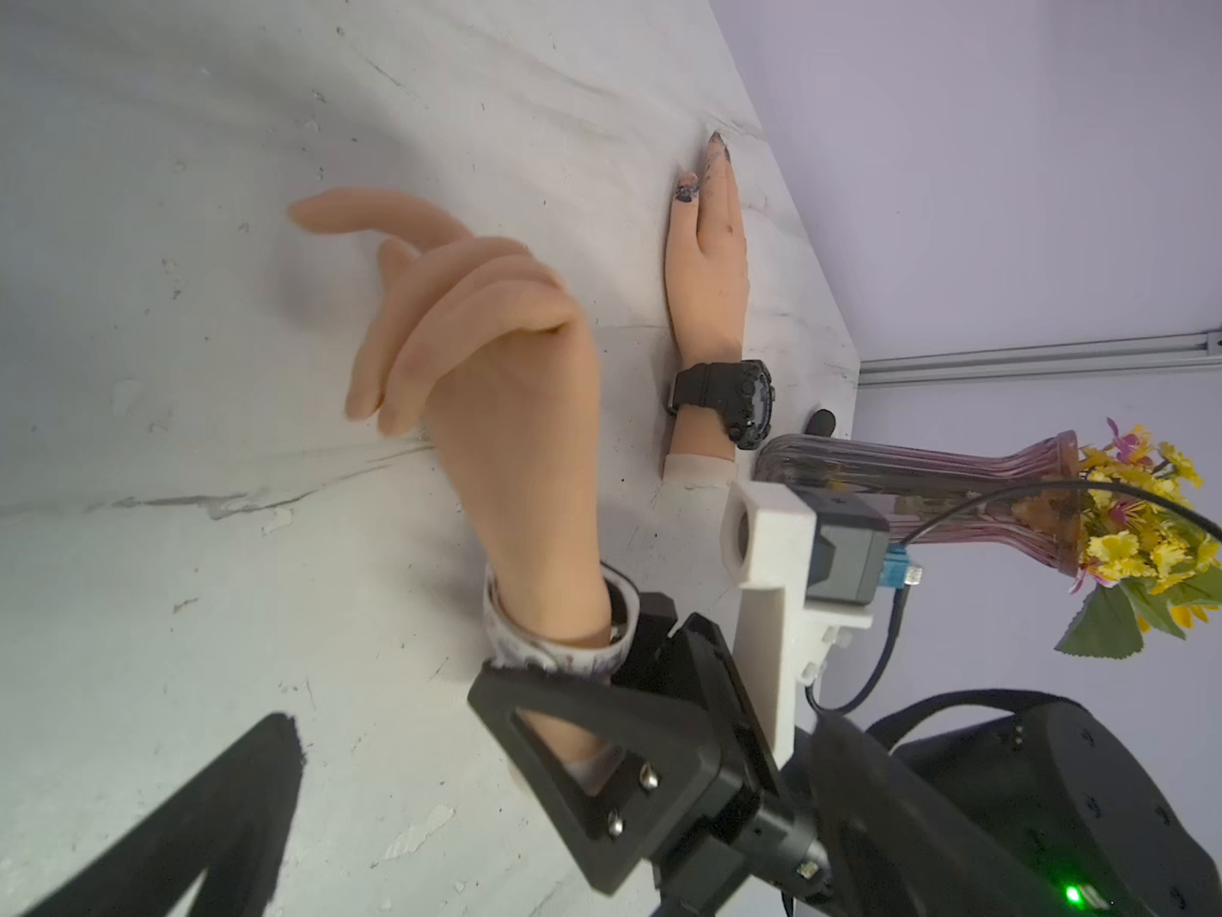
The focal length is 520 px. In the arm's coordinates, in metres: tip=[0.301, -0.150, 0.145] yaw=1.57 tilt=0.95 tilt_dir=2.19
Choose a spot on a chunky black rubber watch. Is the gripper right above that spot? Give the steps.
Chunky black rubber watch: pixel (722, 402)
Spot straight below the gripper: (283, 613)
Gap right in the picture: about 0.240 m
Gap up in the picture: about 0.084 m
Picture right, in the arm's axes = (cos(yaw), sin(yaw)) = (cos(1.57), sin(1.57)) = (0.001, 1.000)
Picture up, in the arm's axes = (-sin(yaw), cos(yaw)) = (-1.000, 0.001)
Move = gap right * picture right + gap up * picture up = 0.240 * (0.001, 1.000) + 0.084 * (-1.000, 0.001) = (-0.084, 0.240) m
Goal = tip + move = (0.301, -0.150) + (-0.084, 0.240) = (0.217, 0.090) m
Length of the move = sqrt((-0.084)^2 + 0.240^2) = 0.254 m
Lined up (within 0.02 m)? 0.254 >= 0.02, so no
